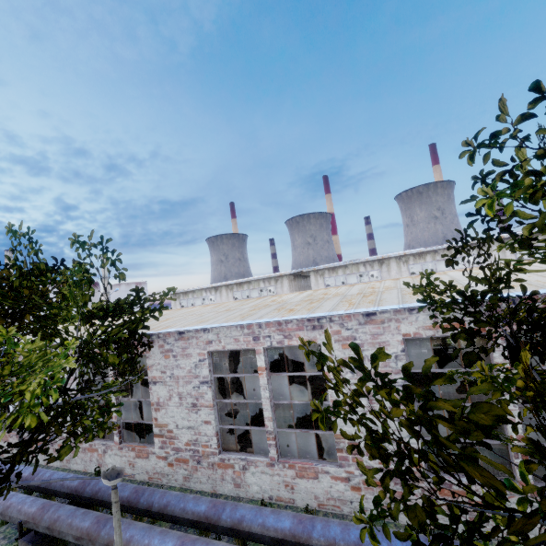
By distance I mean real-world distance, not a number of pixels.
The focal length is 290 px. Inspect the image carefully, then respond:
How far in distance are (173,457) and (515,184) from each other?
11259mm

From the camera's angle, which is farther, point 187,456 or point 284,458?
point 187,456

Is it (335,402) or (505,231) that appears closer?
(335,402)

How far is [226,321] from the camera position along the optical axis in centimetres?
939

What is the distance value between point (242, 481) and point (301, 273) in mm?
29420

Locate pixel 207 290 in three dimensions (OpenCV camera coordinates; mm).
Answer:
(-8074, 2247, 36185)

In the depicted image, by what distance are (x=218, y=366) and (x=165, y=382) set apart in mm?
14168

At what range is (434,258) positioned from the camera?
2655 cm

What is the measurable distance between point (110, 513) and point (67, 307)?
702cm

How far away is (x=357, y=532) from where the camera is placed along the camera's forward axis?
5.33 meters

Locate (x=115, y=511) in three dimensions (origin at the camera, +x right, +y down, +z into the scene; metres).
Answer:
(-2.37, 3.60, 4.44)

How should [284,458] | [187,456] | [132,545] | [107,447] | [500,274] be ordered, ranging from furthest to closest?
[107,447]
[187,456]
[284,458]
[132,545]
[500,274]

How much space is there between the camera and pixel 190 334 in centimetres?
957

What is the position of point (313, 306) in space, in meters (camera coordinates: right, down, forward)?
(1.27, 1.07, 9.34)

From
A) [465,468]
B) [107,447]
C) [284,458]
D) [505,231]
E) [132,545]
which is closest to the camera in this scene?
[465,468]

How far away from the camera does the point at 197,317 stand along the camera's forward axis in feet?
38.9

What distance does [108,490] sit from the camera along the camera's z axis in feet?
25.5

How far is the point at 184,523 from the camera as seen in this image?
6.63m

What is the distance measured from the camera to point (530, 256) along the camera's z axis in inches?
139

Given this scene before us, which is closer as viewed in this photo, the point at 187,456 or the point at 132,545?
the point at 132,545

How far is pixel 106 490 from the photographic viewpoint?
7778 mm

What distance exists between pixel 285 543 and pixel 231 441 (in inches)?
271

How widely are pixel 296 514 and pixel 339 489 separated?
2.13 meters
